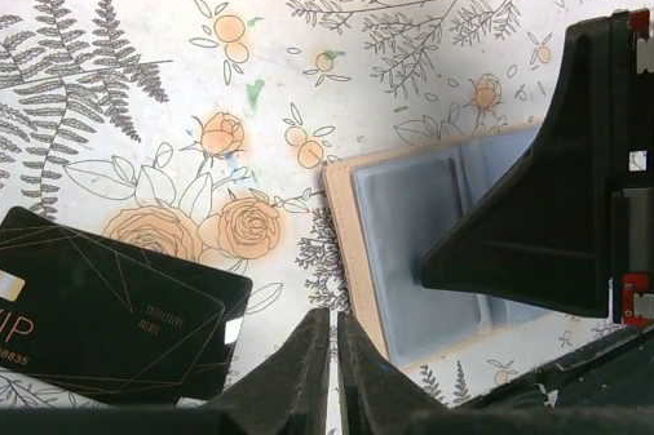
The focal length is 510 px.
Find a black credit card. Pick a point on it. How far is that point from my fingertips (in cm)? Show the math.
Where the fingertips would meet: pixel (331, 325), depth ≈ 14.9 cm
Black credit card: pixel (110, 320), depth ≈ 19.3 cm
Forward = object depth - fingertip depth = 19.3 - 14.9 = 4.4 cm
Right of the fingertips ≈ -8.5 cm
Down from the fingertips ≈ 0.4 cm
Total distance = √(forward² + right² + down²) = √(4.4² + (-8.5)² + 0.4²) = 9.6 cm
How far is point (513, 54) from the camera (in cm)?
26.8
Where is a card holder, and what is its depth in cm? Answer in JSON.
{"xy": [412, 198], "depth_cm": 23.5}
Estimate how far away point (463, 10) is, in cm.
25.4
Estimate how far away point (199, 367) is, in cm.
20.7
